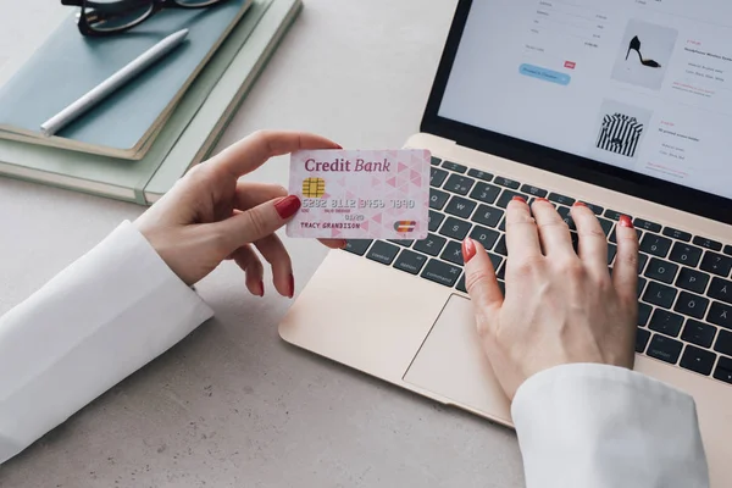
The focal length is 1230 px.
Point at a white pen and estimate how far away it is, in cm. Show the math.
Position in the image: (112, 83)
Edges: (43, 133), (187, 31)
Span in the image = sqrt((187 - 43)^2 + (133 - 31)^2) = 176 px
True span ≈ 13.1 cm
Depth = focal length * true span / span in the image = 1230 * 13.1 / 176 = 91.6 cm
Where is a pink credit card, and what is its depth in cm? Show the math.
Position in the image: (361, 194)
Edges: (290, 193), (428, 194)
Span in the image = sqrt((428 - 290)^2 + (194 - 193)^2) = 138 px
True span ≈ 8.5 cm
Depth = focal length * true span / span in the image = 1230 * 8.5 / 138 = 75.8 cm
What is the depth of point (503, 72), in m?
0.858
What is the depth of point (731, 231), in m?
0.834
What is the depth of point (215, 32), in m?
0.971
